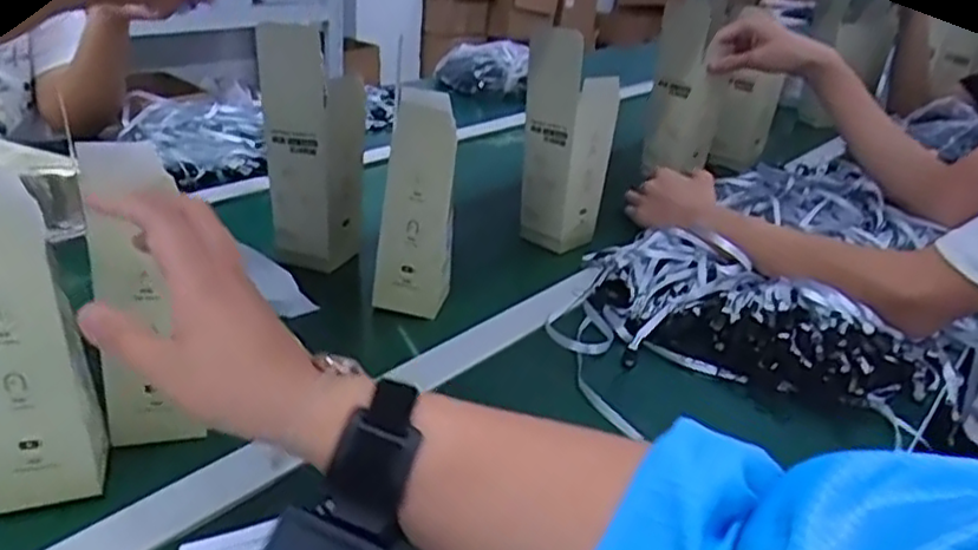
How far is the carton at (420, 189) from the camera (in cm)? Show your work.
Edges: (432, 89), (407, 315)
Physical size ~ 20.1 cm
Size in the image = sqrt((432 - 407)**2 + (315 - 89)**2) = 227 px
Focal length ~ 780 px
Distance from the camera = focal length * physical size / size in the image = 780 * 20.1 / 227 = 69.1 cm
